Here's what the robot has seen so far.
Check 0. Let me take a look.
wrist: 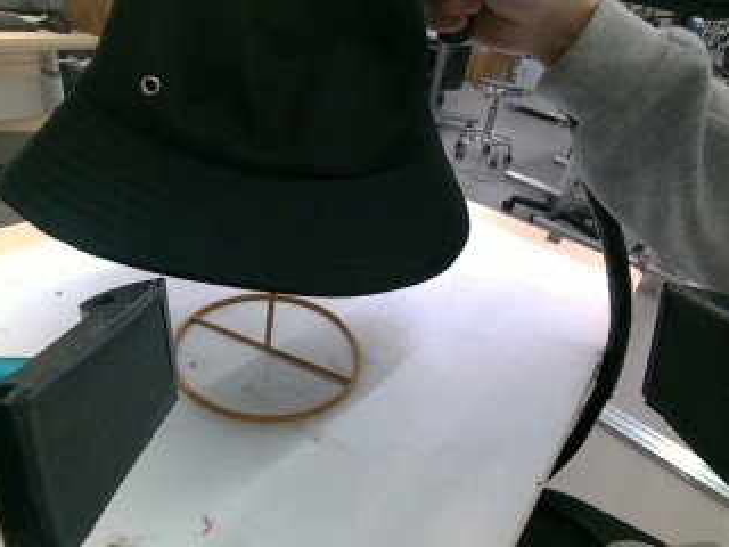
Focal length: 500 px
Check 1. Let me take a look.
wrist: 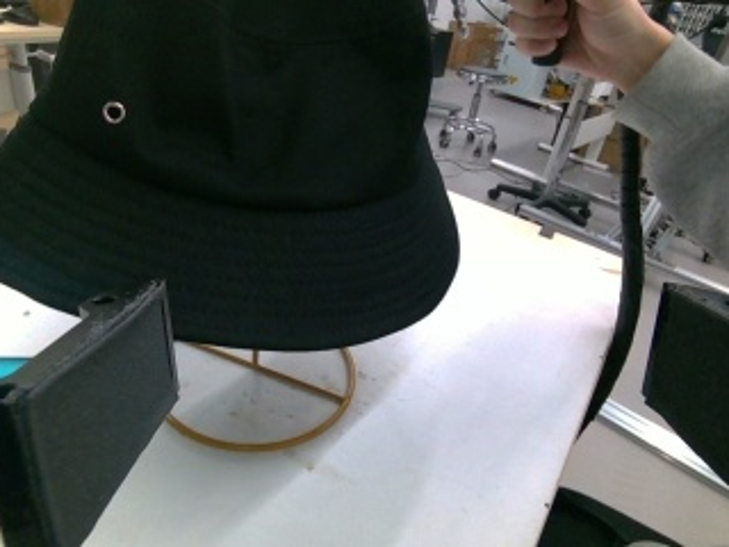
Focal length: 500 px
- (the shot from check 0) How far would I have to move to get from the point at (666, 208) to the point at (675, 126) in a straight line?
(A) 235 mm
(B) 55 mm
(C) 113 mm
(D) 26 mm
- B
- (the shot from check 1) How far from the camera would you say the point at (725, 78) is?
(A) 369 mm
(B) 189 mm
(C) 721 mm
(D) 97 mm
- A
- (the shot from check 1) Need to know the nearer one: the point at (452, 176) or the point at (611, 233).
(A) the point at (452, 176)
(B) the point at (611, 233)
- B
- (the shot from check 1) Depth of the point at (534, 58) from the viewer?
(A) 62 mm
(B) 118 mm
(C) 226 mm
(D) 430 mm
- D
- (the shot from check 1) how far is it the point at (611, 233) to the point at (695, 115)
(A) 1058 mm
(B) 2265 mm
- B
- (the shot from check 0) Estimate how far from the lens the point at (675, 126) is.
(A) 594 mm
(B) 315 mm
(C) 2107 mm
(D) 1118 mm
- B
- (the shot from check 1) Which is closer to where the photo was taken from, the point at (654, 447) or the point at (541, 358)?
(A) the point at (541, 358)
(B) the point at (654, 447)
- A
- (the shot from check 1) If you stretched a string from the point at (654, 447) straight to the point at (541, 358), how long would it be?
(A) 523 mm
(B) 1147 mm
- B
